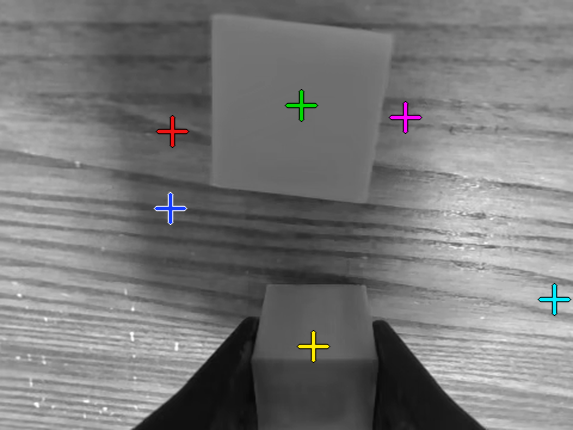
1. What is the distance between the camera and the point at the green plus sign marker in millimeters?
about 60 millimetres
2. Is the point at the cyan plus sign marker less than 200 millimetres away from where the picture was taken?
yes
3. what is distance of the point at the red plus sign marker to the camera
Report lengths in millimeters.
about 90 millimetres
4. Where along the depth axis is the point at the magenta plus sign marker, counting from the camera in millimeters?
about 83 millimetres
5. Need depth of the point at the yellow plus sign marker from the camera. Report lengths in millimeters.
about 79 millimetres
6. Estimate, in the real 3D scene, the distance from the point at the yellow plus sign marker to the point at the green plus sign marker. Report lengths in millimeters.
about 48 millimetres
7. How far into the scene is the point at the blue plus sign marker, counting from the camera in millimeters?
about 98 millimetres
